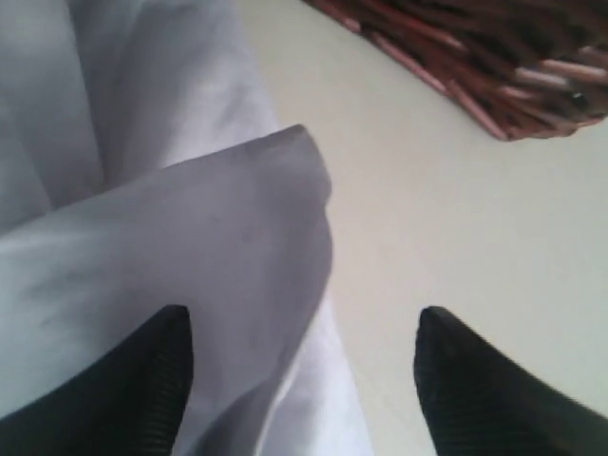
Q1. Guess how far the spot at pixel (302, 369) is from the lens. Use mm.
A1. 196 mm

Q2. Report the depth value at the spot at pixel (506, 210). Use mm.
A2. 223 mm

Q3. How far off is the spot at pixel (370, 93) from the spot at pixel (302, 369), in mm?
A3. 123 mm

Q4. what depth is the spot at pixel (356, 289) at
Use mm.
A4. 206 mm

